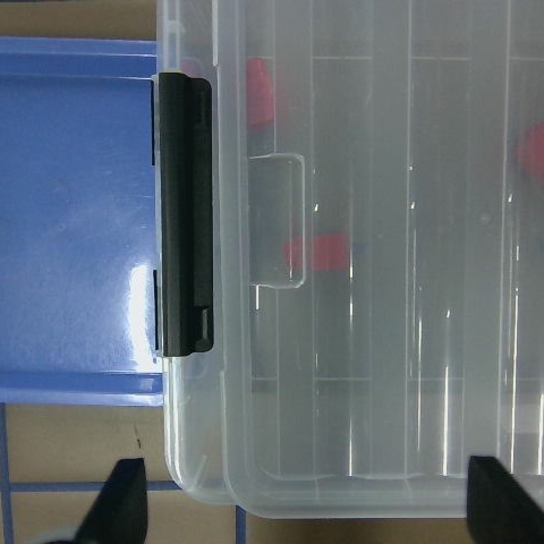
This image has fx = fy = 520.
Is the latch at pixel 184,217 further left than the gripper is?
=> Yes.
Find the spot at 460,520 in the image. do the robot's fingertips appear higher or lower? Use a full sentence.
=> The robot's fingertips are higher in the image.
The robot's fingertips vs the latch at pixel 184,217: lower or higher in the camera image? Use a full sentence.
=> The robot's fingertips are lower in the camera image.
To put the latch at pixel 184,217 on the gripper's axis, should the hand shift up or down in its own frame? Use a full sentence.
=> To aim directly at the latch at pixel 184,217, the end effector must shift, in its own frame, up.
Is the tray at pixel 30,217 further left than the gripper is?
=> Yes.
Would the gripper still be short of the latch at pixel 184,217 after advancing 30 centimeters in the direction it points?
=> No.
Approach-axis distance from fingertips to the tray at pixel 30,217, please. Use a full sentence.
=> Looking down the gripper's axis, the fingertips are behind the tray at pixel 30,217 by 352 millimeters.
